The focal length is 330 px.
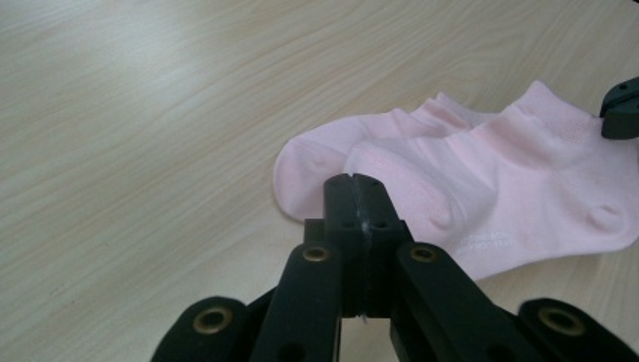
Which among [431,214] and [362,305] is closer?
[362,305]

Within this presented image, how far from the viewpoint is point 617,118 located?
0.157m

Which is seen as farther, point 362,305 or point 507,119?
point 507,119

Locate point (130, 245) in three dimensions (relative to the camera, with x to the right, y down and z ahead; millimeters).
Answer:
(-102, 34, 176)

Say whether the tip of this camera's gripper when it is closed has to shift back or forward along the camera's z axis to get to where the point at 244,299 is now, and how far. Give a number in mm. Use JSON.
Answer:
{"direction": "forward", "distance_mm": 55}

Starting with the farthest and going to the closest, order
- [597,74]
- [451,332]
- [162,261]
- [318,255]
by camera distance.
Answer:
[597,74] > [162,261] > [318,255] > [451,332]

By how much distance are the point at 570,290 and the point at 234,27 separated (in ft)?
1.011

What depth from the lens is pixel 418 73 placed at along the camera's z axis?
0.277 meters

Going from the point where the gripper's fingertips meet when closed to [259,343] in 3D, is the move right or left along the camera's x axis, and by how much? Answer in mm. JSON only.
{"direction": "left", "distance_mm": 19}

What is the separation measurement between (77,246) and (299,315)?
0.558ft

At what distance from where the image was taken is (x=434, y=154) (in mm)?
179

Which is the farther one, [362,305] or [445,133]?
[445,133]

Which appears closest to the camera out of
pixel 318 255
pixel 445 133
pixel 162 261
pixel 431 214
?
pixel 318 255

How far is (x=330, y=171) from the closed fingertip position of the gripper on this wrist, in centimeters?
9.0

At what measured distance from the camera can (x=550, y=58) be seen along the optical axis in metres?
0.314

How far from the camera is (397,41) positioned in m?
0.296

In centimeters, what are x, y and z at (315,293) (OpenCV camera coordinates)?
(-0.1, 2.1, 6.1)

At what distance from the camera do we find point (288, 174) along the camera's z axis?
20.0 cm

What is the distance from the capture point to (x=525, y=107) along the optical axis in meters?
0.175

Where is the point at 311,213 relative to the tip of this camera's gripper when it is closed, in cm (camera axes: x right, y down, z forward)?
(-1.5, 1.2, 8.0)

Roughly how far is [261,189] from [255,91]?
8.4 cm

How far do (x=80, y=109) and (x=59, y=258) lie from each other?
10.3 cm

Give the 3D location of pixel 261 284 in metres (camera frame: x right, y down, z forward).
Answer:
(-0.031, 0.055, 0.174)

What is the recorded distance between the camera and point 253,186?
0.667 ft

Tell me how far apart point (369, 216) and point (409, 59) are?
0.785 feet

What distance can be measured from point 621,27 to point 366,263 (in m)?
0.469

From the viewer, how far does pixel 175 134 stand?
0.215 metres
